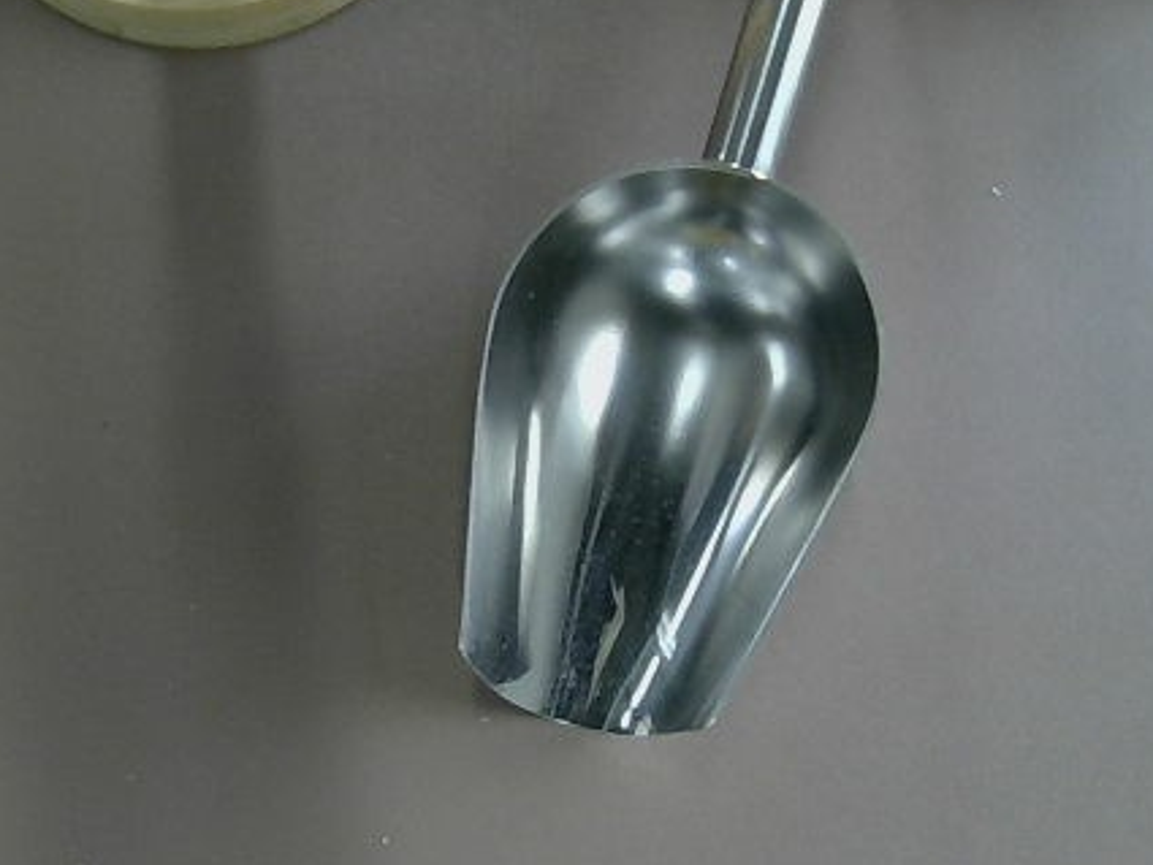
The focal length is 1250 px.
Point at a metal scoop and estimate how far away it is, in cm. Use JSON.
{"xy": [657, 494], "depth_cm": 32.8}
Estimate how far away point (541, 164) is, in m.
0.348
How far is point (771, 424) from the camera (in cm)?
32.4
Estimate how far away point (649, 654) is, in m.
0.333
